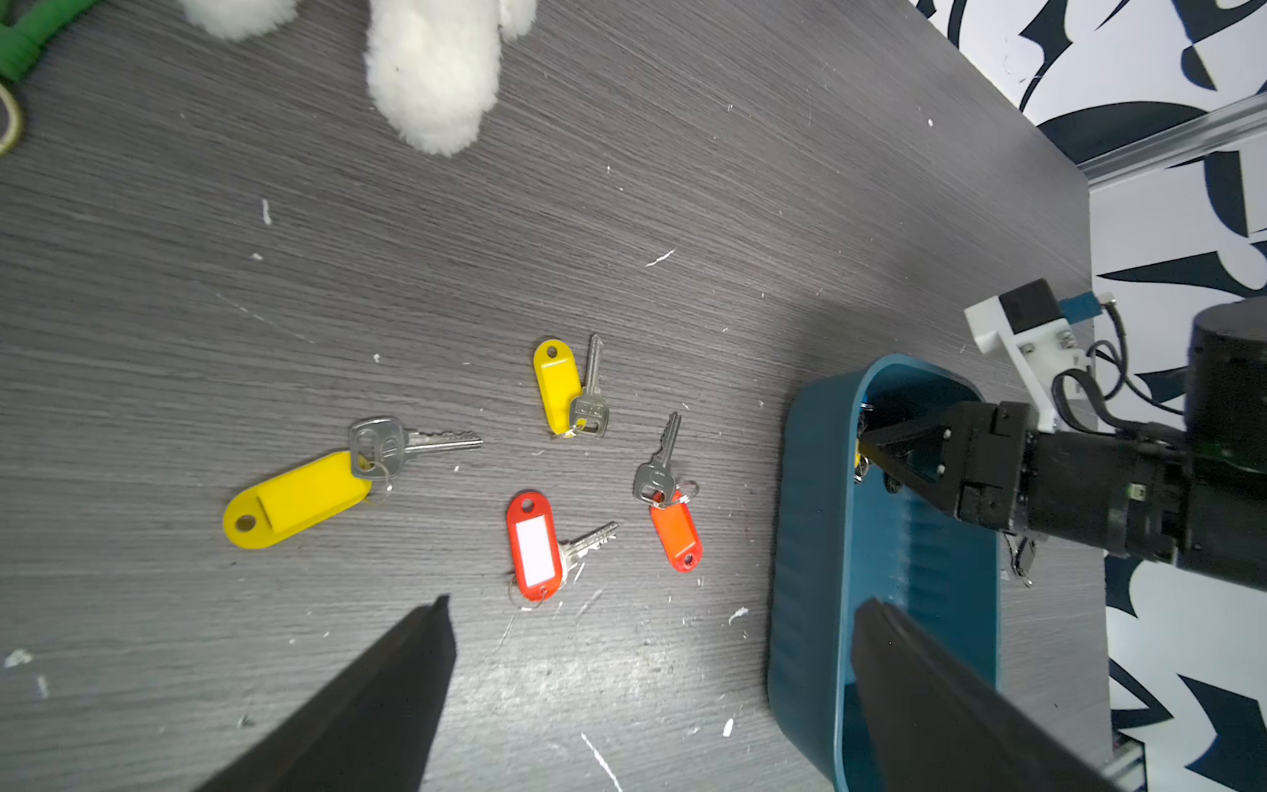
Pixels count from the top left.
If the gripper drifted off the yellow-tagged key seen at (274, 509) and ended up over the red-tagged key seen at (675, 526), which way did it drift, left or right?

Right

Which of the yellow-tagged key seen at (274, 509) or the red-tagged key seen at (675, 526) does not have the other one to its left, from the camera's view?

The yellow-tagged key

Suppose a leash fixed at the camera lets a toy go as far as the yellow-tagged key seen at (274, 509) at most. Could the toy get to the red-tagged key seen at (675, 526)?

No

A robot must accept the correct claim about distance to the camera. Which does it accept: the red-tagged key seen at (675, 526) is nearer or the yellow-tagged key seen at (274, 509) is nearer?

The yellow-tagged key is nearer

